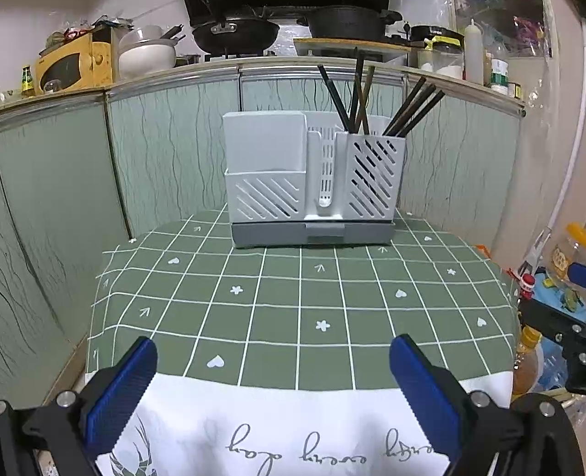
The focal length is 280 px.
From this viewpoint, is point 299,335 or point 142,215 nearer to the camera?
point 299,335

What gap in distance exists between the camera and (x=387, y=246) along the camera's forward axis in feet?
1.366

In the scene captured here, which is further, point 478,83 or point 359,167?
point 478,83

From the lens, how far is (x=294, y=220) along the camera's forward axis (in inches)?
15.29

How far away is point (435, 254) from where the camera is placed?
40.1 centimetres

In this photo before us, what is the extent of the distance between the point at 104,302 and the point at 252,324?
199 mm

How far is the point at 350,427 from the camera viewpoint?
176 millimetres

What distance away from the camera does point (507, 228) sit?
77.6cm

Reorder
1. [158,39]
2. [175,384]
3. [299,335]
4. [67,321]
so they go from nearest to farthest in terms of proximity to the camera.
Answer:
[175,384]
[299,335]
[67,321]
[158,39]

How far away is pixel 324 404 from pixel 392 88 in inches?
29.86

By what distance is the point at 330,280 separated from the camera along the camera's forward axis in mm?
336

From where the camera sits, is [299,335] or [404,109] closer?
[299,335]

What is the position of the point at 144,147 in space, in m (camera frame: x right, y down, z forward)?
(-0.458, -0.296, 0.767)

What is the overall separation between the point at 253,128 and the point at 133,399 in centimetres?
33.3

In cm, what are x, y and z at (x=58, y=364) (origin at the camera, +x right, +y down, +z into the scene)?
(-63.3, 33.2, 51.0)

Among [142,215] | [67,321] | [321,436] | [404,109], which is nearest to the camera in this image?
[321,436]

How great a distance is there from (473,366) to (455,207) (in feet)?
2.321

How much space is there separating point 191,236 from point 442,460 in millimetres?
432

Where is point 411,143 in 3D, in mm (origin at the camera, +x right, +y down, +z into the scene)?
(338, -270, 720)

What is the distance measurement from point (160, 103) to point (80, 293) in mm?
612

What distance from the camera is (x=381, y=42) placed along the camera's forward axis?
79.9cm

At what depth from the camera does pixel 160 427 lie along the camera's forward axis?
6.42 inches

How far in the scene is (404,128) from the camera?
1.108 feet
